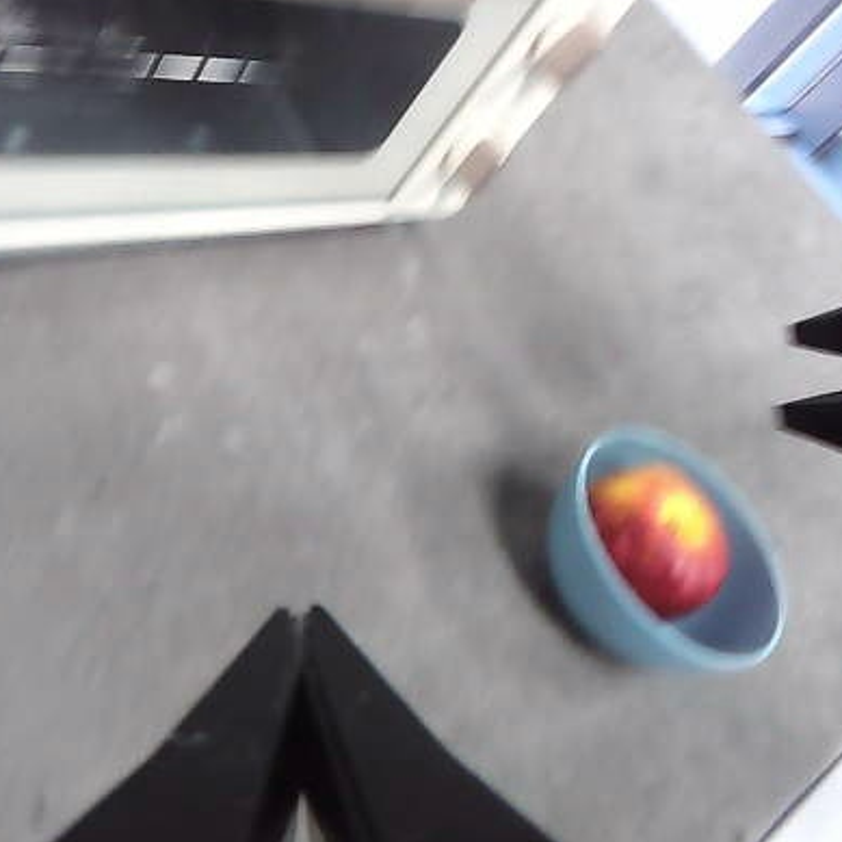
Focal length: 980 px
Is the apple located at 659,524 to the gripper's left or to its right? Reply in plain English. The apple located at 659,524 is positioned to the gripper's right.
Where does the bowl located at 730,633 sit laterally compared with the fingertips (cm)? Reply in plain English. For the fingers to line up with the bowl located at 730,633, the hand should shift 20.4 cm to the right.
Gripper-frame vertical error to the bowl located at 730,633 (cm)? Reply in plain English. The up/down move of the end effector in its own frame that lines it up with the bowl located at 730,633 is 20.1 cm down.
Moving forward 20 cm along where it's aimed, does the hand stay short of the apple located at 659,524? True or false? true
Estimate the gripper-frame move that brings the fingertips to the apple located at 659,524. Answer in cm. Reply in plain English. Using the gripper's own axes, the move from the fingertips to the apple located at 659,524 is 16.3 cm to the right, 14.2 cm down and 29.8 cm forward.
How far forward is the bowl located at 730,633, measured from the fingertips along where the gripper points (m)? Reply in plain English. The forward offset of the bowl located at 730,633 from the gripper's fingertips along the approach axis is 0.299 m.
